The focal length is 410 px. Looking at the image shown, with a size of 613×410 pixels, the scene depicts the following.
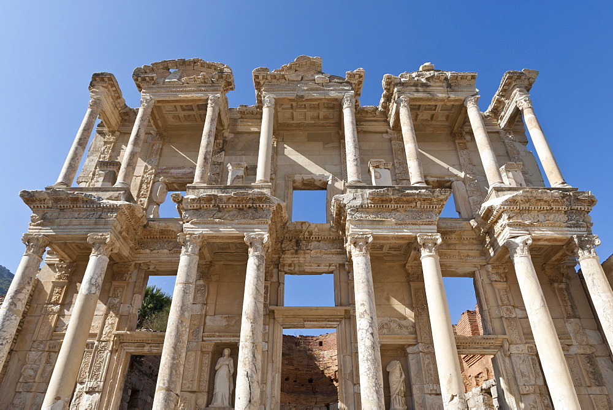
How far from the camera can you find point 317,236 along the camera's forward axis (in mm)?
14344

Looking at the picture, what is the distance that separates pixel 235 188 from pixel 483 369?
12883 millimetres

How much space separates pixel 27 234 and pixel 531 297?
14654 millimetres

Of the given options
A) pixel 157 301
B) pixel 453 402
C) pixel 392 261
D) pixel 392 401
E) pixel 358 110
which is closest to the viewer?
pixel 453 402

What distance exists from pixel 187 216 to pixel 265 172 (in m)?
2.98

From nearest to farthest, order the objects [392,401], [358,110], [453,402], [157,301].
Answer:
[453,402] → [392,401] → [358,110] → [157,301]

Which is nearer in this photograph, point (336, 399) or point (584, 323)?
point (584, 323)

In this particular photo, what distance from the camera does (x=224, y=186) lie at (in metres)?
12.9

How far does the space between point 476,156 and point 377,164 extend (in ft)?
18.4

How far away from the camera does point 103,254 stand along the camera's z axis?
12.1m

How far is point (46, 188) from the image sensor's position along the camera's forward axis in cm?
1328

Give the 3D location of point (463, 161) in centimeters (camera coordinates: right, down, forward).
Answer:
(642, -179, 1683)

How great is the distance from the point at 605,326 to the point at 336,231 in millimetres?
7851

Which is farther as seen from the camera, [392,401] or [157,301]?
[157,301]

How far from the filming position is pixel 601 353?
12.6 meters

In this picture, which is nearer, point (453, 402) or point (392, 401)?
point (453, 402)

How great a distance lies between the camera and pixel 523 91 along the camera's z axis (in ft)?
52.8

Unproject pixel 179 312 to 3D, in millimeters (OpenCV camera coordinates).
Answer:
(-3388, 2849, 10984)

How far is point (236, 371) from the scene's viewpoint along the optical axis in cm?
1272

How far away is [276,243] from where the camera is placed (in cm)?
1407

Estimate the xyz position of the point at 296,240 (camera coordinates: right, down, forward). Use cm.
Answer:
(-35, 123, 1435)

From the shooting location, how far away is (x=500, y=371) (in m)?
12.3

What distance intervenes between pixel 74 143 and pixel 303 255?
911cm
